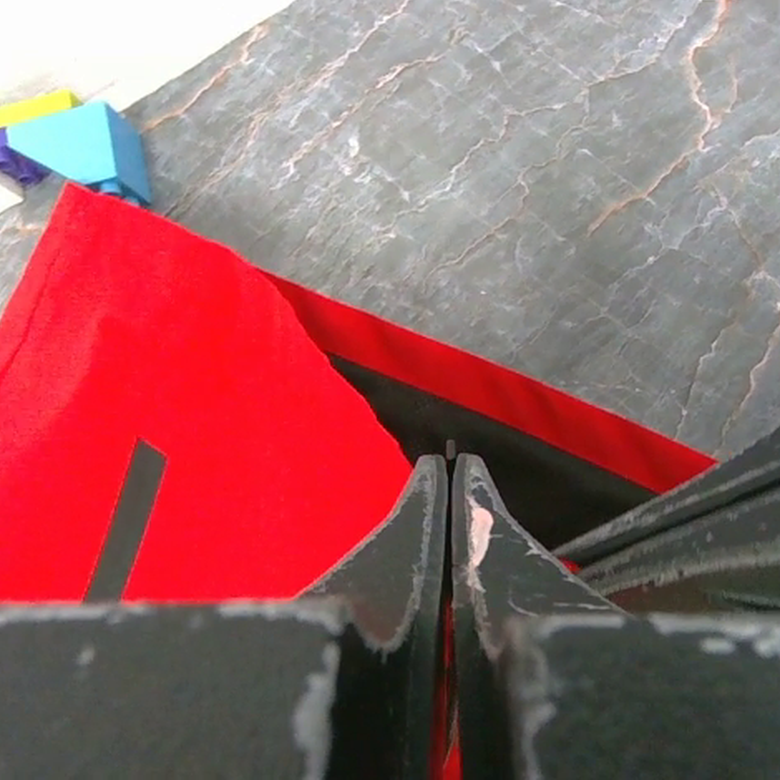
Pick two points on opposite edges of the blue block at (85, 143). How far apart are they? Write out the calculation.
True size ~ 3.7 cm
Edge pixels: (73, 179), (100, 102)
Apparent size = sqrt((100 - 73)**2 + (179 - 102)**2) = 82 px
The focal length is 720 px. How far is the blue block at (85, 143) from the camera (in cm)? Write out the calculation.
Distance from the camera = focal length * true size / apparent size = 720 * 3.7 / 82 = 32.5 cm
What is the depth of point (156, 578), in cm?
29.9
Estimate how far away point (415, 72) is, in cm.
34.4
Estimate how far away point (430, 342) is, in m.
0.32
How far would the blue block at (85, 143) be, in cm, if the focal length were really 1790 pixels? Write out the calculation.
Distance from the camera = focal length * true size / apparent size = 1790 * 3.7 / 82 = 80.8 cm
